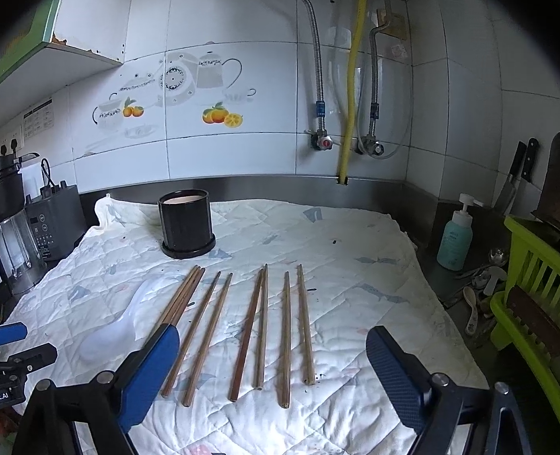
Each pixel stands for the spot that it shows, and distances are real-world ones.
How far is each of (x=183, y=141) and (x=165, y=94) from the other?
0.473 feet

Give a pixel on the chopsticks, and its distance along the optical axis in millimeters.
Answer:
[261,328], 291 millimeters

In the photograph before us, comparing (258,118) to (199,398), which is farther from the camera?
(258,118)

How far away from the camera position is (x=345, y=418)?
17.5 cm

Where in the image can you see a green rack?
(515, 231)

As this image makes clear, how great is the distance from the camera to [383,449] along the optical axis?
14.2 centimetres

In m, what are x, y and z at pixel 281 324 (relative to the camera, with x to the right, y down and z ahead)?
(0.002, 0.124, 0.298)

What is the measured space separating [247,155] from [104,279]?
1.446 ft

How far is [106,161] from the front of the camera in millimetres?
563

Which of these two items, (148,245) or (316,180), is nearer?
(148,245)

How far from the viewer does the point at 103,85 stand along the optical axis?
474 millimetres

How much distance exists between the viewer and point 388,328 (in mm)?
289

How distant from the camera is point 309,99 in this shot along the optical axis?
0.567m

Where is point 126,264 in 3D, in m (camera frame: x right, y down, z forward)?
(-0.305, 0.066, 0.420)

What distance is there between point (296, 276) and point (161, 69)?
605 mm

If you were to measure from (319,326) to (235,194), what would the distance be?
0.421 metres

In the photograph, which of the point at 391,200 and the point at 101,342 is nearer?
the point at 101,342

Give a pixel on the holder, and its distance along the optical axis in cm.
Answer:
[187,223], 43.5 cm

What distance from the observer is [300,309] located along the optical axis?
32.6 centimetres

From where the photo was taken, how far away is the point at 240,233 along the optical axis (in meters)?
0.562
